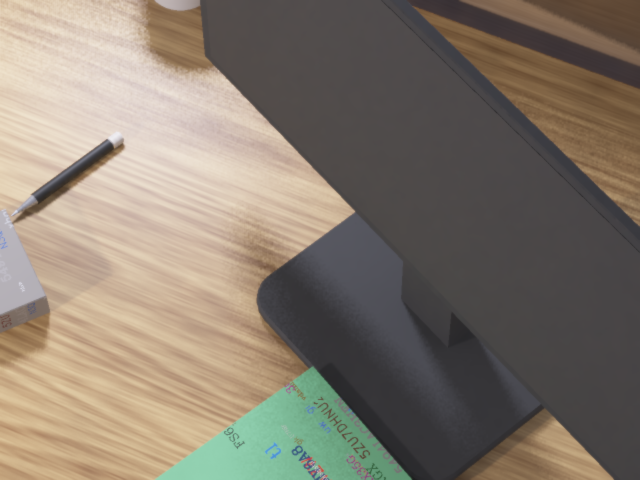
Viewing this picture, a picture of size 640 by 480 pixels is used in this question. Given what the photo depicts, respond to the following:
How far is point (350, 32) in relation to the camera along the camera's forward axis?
1545 millimetres

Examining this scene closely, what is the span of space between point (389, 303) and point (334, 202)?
0.344 ft

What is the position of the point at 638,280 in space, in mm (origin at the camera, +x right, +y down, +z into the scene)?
(192, 24, 1410)

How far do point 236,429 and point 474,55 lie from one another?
39.2 centimetres

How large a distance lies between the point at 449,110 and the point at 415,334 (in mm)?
344

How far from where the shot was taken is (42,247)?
6.056 feet

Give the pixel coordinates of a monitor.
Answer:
(455,235)

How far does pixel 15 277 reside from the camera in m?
1.802

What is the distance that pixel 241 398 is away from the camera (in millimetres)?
1782

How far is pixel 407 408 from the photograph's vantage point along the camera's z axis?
1766mm

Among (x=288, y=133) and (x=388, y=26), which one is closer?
(x=388, y=26)

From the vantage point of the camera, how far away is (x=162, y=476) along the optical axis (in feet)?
5.690

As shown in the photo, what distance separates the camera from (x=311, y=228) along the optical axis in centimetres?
185.3

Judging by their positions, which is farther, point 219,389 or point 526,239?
point 219,389

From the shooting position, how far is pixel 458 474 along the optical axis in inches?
68.68

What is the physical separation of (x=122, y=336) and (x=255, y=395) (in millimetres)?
115

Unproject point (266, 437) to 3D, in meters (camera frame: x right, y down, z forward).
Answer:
(-0.040, 0.147, 1.749)

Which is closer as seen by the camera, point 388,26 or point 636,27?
point 388,26
